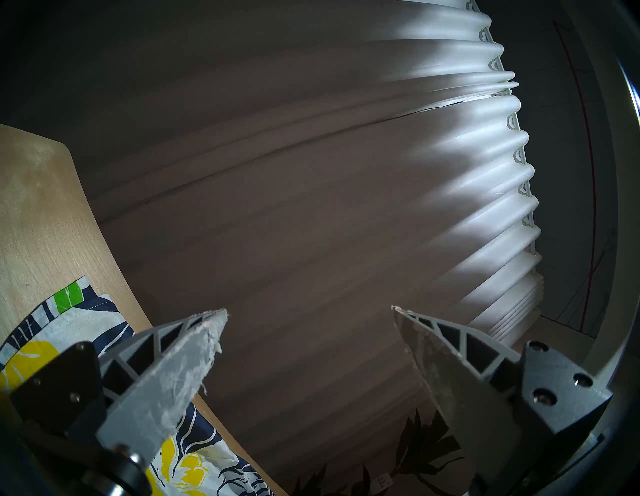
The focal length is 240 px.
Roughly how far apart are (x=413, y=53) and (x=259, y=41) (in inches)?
28.21

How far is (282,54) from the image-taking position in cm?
81.1

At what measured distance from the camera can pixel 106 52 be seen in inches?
23.34

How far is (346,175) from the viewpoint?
3.265 feet

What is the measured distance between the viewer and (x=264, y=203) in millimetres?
898

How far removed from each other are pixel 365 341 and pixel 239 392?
23.90 inches

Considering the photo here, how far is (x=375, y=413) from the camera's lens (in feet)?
4.092

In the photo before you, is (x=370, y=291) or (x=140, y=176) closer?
(x=140, y=176)

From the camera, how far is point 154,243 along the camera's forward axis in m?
0.789

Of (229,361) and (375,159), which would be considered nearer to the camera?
(229,361)

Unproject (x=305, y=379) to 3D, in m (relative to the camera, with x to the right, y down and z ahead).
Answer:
(-0.044, 0.599, 1.057)

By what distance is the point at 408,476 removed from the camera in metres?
1.038

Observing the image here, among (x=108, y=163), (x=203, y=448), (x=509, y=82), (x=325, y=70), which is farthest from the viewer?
(x=509, y=82)

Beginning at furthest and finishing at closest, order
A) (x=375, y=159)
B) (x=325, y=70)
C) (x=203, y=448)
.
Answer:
(x=375, y=159) → (x=325, y=70) → (x=203, y=448)

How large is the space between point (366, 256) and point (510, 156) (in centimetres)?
127.7

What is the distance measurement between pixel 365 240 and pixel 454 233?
564 millimetres

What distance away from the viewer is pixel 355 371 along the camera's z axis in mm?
1144

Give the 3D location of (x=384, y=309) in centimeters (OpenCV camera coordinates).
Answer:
(33.0, 30.2, 114.7)

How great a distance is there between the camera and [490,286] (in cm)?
148.4

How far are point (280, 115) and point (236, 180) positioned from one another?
28.3 cm

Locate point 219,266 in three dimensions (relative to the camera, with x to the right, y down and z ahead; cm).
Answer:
(-35.0, 7.6, 87.9)

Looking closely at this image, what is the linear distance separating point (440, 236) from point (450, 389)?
131.4 cm

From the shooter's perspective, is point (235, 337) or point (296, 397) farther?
point (296, 397)
